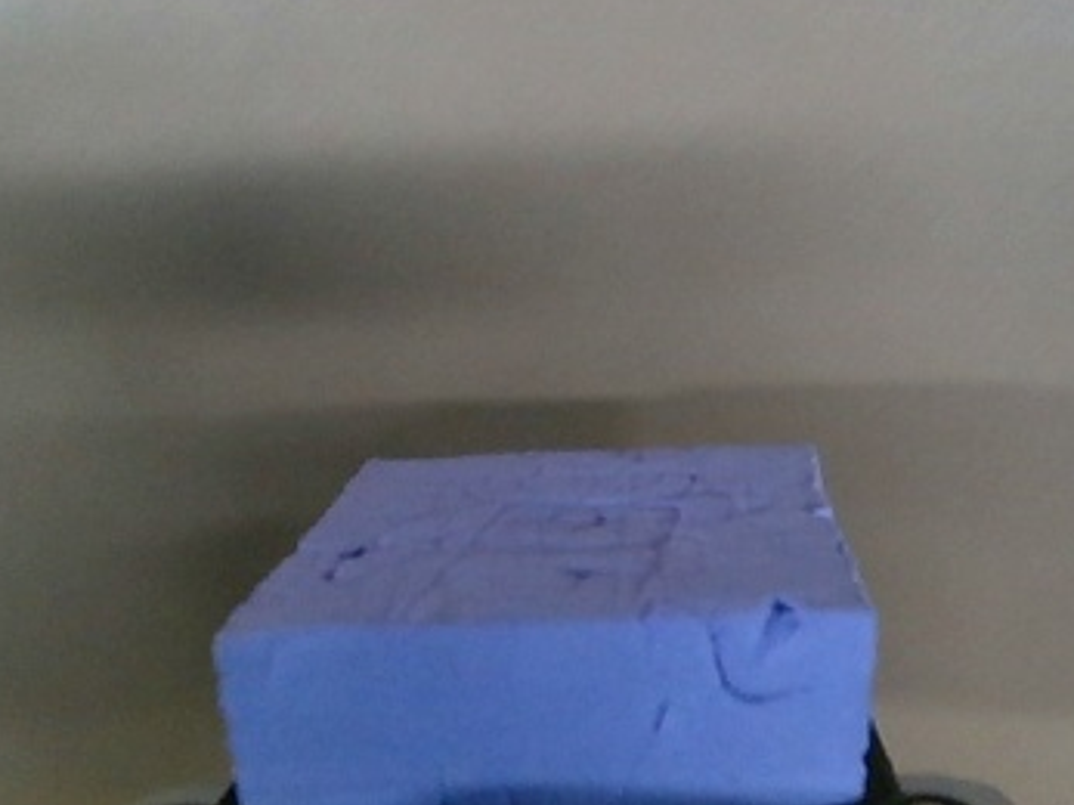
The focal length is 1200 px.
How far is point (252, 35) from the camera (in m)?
0.223
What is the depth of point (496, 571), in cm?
12.1
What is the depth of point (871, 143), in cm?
21.2
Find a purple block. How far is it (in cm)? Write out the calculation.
Position in the image: (549, 695)
Edges: (229, 737), (869, 722)
Span in pixels = √((869 − 229)² + (737 − 722)²) = 640 px
Real span ≈ 6.0 cm
Distance from the camera = focal length × real span / span in pixels = 1200 × 6.0 / 640 = 11.2 cm
